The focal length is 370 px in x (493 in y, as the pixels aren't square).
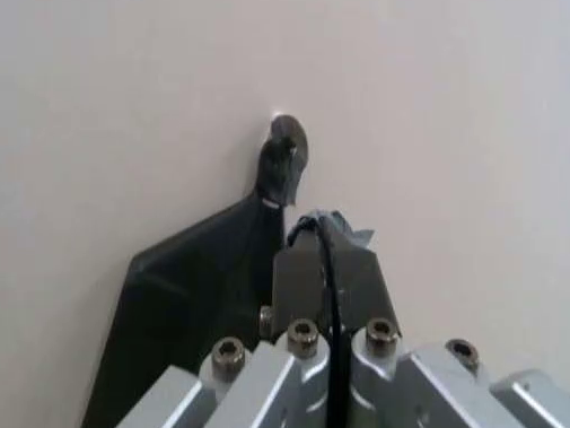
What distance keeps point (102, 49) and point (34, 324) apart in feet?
0.789

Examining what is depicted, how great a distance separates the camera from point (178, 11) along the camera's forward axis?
0.410 m

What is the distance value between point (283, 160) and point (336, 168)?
0.122m

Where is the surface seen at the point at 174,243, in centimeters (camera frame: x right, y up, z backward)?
(-12.8, -2.6, -42.6)

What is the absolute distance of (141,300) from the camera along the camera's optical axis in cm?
41.1

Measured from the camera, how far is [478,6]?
608 millimetres

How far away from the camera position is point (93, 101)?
390 mm

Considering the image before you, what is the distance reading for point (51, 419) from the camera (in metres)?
0.436

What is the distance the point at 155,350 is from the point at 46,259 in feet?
0.459

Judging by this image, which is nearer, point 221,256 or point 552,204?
point 221,256

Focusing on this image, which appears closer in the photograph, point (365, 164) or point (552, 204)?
point (365, 164)

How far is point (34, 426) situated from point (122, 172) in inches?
10.01

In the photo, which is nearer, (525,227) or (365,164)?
(365,164)

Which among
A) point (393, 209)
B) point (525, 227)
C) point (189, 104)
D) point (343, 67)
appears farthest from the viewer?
point (525, 227)

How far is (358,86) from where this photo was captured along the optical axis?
0.541 m

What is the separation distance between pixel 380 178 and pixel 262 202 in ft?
0.759

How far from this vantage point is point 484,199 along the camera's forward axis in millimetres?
744

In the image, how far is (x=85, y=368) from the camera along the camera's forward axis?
0.444 meters

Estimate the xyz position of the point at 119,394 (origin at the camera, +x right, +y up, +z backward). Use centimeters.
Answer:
(-19.3, -15.7, -41.8)

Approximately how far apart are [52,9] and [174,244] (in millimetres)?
209

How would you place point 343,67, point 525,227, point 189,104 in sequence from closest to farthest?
1. point 189,104
2. point 343,67
3. point 525,227

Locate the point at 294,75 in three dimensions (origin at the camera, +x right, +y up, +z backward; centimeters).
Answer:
(1.2, 13.6, -49.0)

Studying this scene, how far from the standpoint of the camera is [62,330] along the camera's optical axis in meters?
0.421
